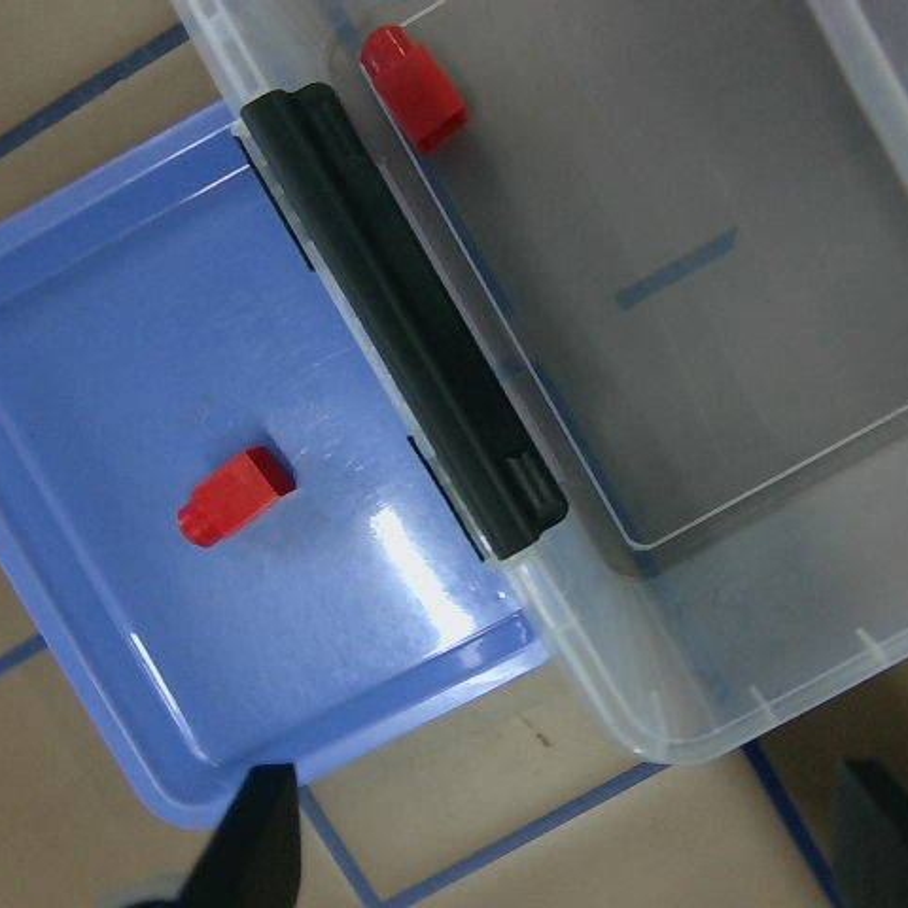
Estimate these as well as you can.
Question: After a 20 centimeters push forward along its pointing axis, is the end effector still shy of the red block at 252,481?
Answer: yes

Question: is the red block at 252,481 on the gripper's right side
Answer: no

